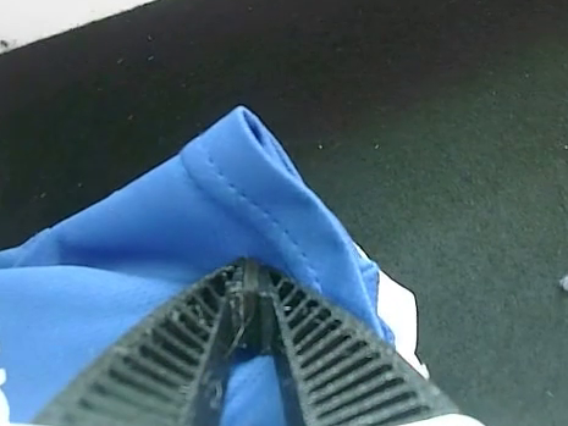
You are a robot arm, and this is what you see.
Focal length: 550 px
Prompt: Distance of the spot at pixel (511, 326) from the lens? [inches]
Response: 7.4in

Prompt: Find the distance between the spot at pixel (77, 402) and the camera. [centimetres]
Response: 8.6cm

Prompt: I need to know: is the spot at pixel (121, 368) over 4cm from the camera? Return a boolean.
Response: true

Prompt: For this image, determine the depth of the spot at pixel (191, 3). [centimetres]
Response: 26.0cm

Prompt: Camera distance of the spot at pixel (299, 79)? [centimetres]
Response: 23.7cm

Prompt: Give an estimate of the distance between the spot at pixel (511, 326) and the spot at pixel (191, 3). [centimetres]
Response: 19.6cm

